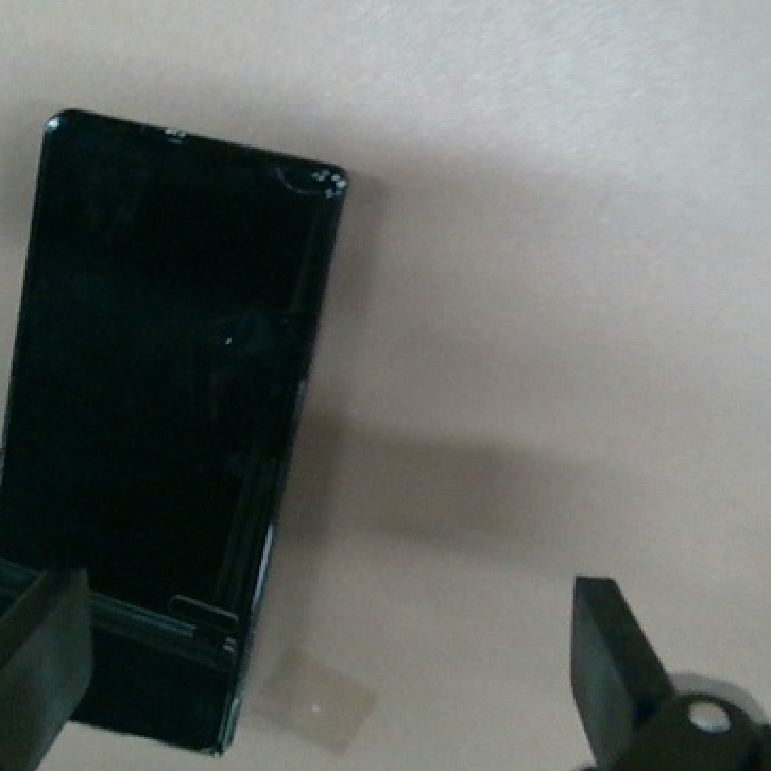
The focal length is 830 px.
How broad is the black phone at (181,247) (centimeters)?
Approximately 6.8 centimeters.
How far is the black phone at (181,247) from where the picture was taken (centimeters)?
I'd estimate 18.7 centimeters.
